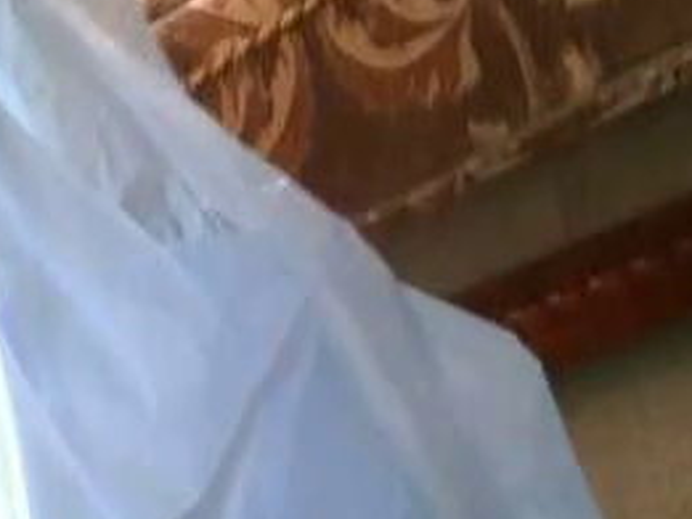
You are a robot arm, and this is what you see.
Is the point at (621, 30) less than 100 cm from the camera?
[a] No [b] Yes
b
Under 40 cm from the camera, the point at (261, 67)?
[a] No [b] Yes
a
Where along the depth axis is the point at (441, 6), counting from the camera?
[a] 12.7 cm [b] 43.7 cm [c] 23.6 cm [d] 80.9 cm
d
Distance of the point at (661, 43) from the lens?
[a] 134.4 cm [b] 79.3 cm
b
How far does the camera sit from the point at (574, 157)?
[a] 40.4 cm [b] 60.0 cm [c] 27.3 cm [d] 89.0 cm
d
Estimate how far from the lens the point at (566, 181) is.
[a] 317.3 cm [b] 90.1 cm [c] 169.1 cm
b
